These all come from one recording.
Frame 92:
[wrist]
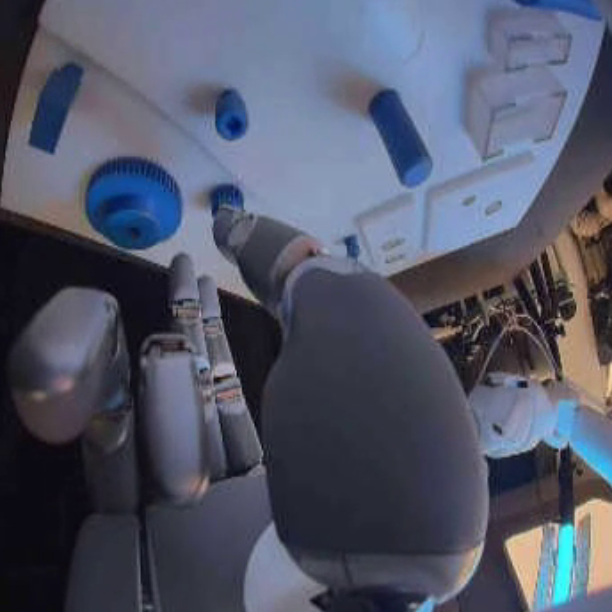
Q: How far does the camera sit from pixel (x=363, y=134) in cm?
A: Around 11.7 cm.
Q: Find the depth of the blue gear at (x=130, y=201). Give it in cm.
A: Estimated at 10.1 cm.
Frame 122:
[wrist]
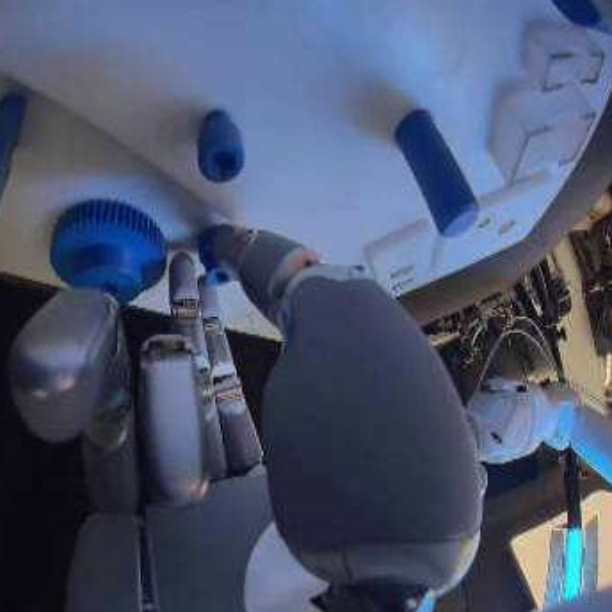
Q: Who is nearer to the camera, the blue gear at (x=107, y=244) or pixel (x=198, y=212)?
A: It's the blue gear at (x=107, y=244).
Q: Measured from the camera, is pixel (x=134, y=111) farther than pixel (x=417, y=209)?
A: No.
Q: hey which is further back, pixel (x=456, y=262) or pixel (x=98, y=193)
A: pixel (x=456, y=262)
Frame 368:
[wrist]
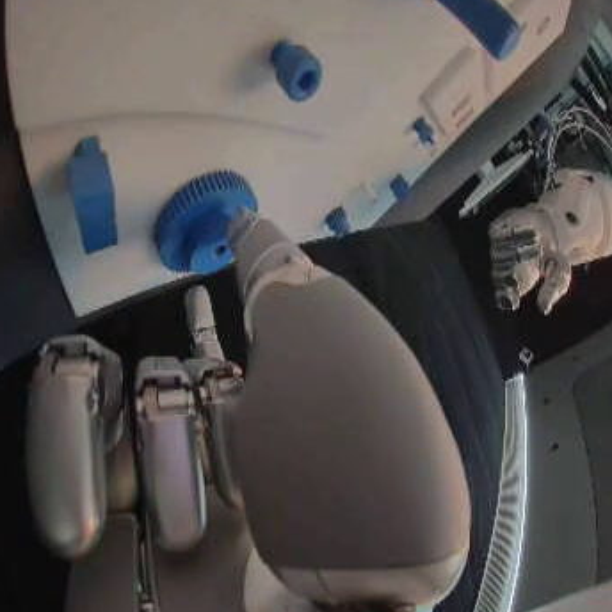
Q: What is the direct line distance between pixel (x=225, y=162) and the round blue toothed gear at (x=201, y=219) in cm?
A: Around 2.5 cm, point to point.
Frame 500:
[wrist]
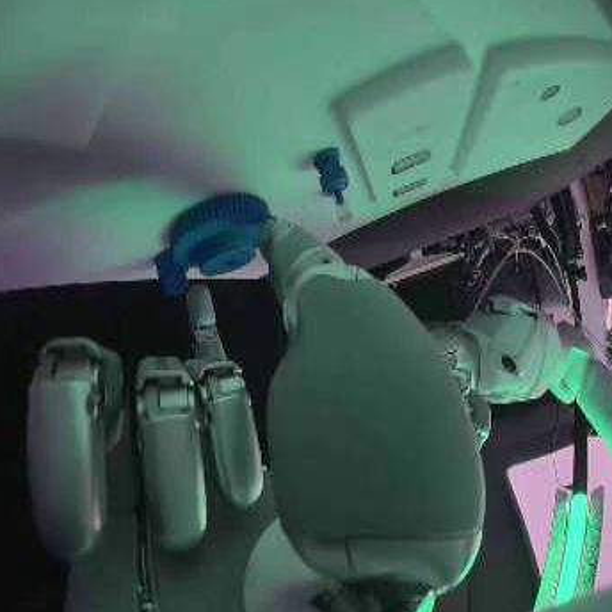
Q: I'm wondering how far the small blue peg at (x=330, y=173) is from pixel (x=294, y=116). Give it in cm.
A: Close to 3.3 cm.
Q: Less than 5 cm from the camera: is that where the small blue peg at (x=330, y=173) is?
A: No.
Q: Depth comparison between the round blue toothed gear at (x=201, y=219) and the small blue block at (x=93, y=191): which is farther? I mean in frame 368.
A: The round blue toothed gear is further away.
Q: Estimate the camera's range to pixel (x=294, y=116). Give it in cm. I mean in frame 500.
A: 7.9 cm.
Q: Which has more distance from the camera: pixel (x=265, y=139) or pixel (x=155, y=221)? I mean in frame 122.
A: Pixel (x=155, y=221).
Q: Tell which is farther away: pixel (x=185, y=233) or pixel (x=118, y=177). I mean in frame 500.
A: Farther: pixel (x=185, y=233)
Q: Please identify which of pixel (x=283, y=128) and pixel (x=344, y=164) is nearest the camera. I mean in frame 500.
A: Pixel (x=283, y=128) is closer.
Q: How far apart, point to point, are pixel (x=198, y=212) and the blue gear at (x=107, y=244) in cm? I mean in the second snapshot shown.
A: Around 4.4 cm.
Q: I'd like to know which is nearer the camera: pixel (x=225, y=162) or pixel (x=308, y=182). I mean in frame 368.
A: Looks like pixel (x=225, y=162).
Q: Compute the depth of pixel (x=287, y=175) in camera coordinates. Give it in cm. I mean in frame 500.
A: 11.5 cm or so.
